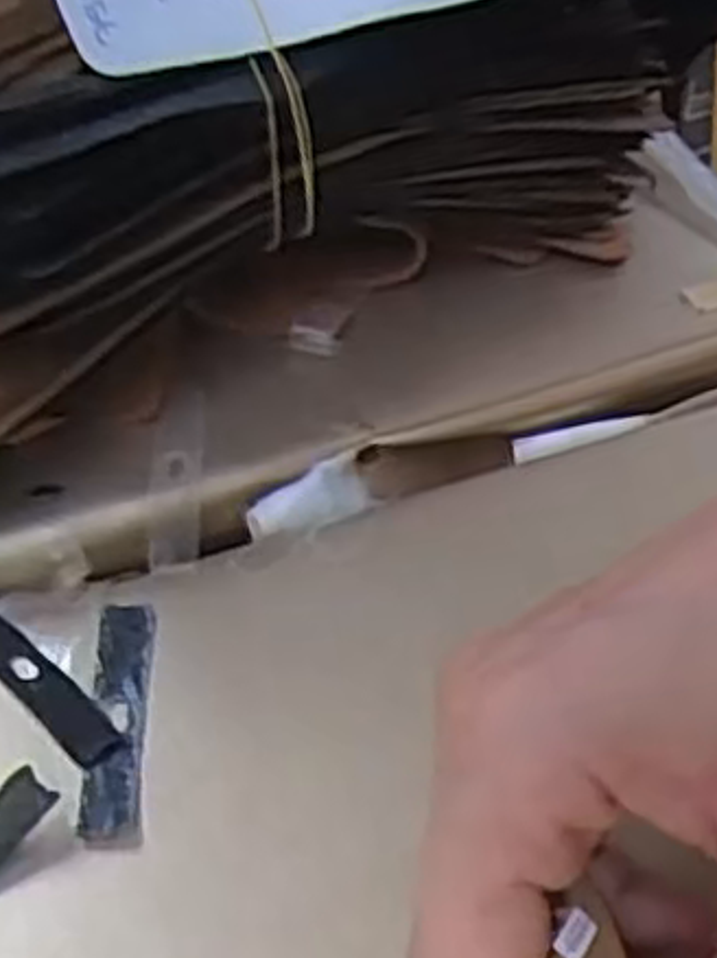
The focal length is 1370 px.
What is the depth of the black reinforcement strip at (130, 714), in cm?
26.6
